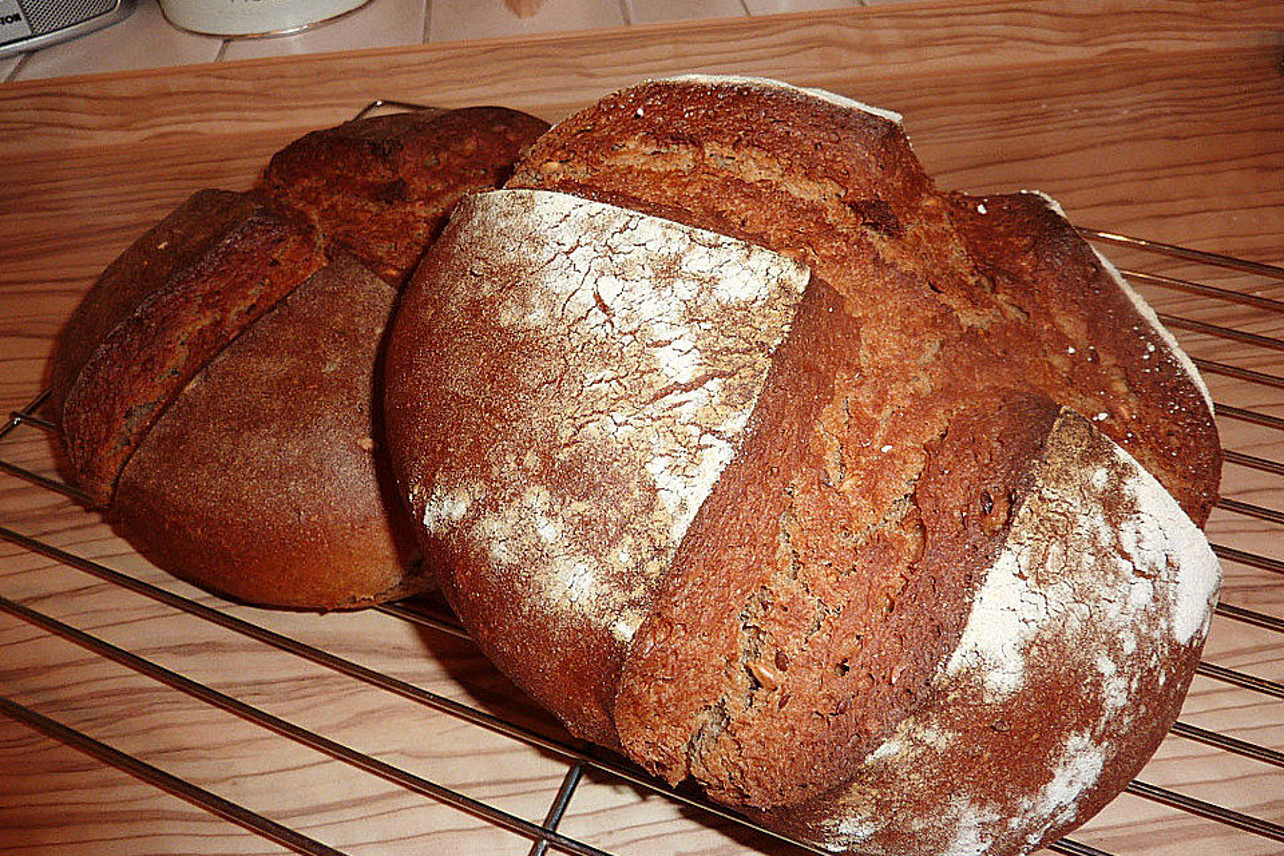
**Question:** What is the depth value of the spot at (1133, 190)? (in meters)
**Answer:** 0.595 m

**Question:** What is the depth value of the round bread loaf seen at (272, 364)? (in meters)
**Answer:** 0.431 m

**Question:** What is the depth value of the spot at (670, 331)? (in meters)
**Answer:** 0.356 m

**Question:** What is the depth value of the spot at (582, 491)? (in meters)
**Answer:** 0.349 m

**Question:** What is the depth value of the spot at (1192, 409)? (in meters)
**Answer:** 0.383 m

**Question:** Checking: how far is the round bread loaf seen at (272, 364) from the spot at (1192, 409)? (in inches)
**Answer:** 11.4 in

